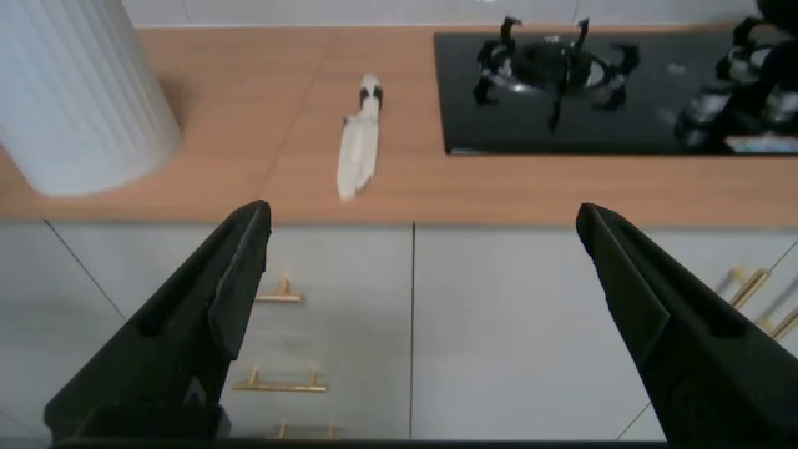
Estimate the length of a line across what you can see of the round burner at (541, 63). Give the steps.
Real size ≈ 11.6 cm
Edges: (511, 58), (590, 71)
Apparent size = √((590 - 511)² + (71 - 58)²) = 80 px
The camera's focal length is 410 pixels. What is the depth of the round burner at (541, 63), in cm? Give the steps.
Depth = focal length × real size / apparent size = 410 × 11.6 / 80 = 59.5 cm
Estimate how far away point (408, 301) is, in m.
0.589
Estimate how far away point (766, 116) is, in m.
0.508
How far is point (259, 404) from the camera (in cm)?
77.3
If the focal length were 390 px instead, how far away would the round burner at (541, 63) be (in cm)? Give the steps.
Depth = focal length × real size / apparent size = 390 × 11.6 / 80 = 56.5 cm
